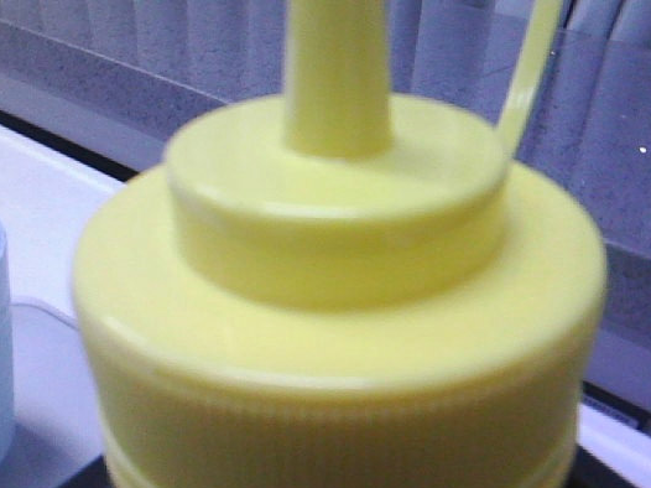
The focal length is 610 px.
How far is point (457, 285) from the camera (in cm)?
6.3
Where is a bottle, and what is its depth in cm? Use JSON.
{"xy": [338, 306], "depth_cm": 5.9}
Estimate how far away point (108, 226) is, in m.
0.071
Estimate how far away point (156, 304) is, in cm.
6.0
